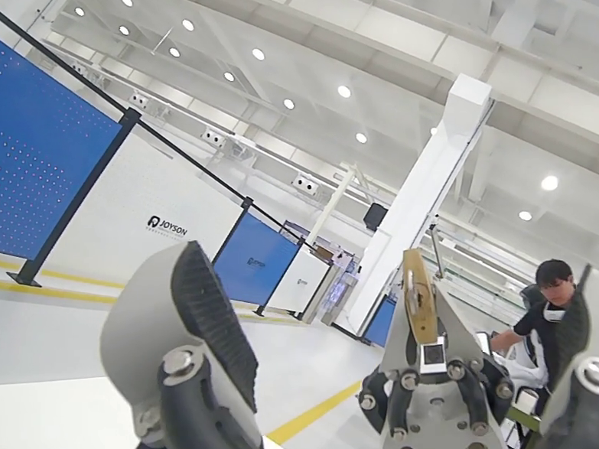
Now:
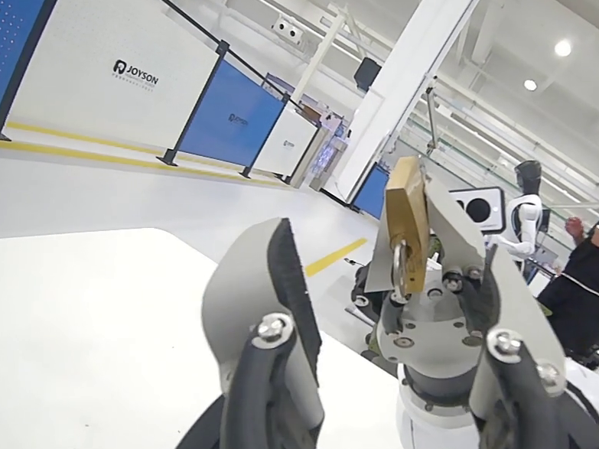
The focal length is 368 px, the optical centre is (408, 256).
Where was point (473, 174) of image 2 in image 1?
[482, 300]
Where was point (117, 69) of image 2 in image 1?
[151, 223]
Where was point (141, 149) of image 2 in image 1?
hidden
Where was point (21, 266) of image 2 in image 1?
[37, 410]
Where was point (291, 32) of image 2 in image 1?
[308, 186]
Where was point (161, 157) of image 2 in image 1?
hidden
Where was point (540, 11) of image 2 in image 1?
[524, 156]
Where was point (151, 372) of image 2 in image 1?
out of view
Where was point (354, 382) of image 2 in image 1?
out of view
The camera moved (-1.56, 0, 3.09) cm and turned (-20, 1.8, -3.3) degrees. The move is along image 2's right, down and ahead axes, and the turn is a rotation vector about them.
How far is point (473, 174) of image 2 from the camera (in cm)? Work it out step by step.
Match in image 1: (482, 300)
Lens distortion: small
Without the rotation = (482, 300) rotated by (20, -1.8, 3.3) degrees = (472, 174)
Parallax in x = 472 − 473 = -1 px, too small to triangulate
Estimated depth ≈ 705.0 cm
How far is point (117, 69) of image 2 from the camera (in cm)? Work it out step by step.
Match in image 1: (151, 223)
Lens distortion: too large to triangulate
Estimated depth ≈ 246.6 cm
